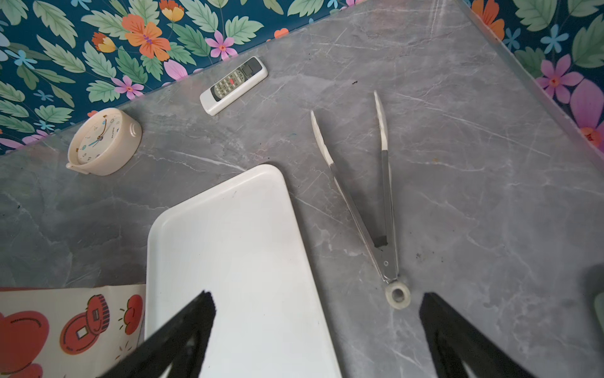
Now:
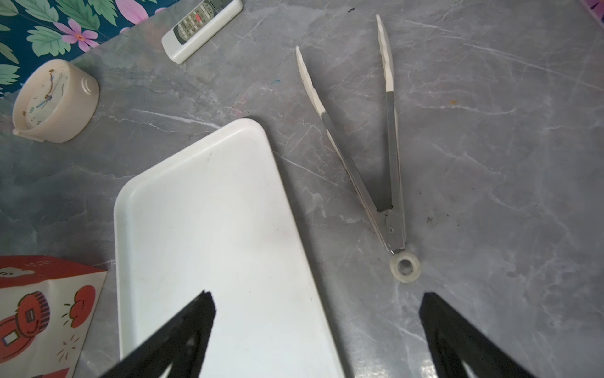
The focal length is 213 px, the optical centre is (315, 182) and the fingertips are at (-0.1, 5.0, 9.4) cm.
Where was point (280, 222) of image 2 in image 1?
[293, 253]
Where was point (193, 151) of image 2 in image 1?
[221, 189]
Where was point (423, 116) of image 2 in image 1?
[412, 169]
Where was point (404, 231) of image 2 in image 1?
[397, 264]
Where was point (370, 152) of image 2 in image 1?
[369, 196]
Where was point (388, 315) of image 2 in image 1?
[384, 339]
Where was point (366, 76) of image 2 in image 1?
[366, 135]
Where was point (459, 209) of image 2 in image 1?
[442, 247]
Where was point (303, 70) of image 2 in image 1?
[315, 129]
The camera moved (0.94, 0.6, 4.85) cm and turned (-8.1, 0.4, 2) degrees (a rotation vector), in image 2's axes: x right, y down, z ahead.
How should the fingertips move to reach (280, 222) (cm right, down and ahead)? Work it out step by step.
In image 1: (293, 253)
Lens distortion: small
Corrected for the turn = (293, 253) rotated by (8.1, -0.4, -2) degrees = (294, 222)
Disparity in x = 294 - 280 = 14 px
Pixels from centre = 294 - 315 = -21 px
Depth = (focal length * move right - pixels from centre * move ahead) / disparity = (213 * 0.94 - (-21) * 4.85) / 14 = (200.22 - (-101.85)) / 14 = 302.07 / 14 = 21.6 cm
Right of the camera ≈ -3.5 cm
Down from the camera ≈ 3.8 cm
Offset = (right, down, depth) - fingertips = (-3.5, 3.8, 21.6) - (-0.1, 5.0, 9.4) = (-3.4, -1.2, 12.2) cm
Between the fingers? no
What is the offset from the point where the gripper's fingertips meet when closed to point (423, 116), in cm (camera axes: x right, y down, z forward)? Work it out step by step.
In image 1: (412, 169)
Lens distortion: small, but non-square pixels can throw off triangulation
Estimated depth ≈ 21.4 cm
Right of the camera ≈ 10.8 cm
Down from the camera ≈ -6.3 cm
Offset = (right, down, depth) - fingertips = (10.8, -6.3, 21.4) - (-0.1, 5.0, 9.4) = (10.9, -11.3, 12.0) cm
Between the fingers? no
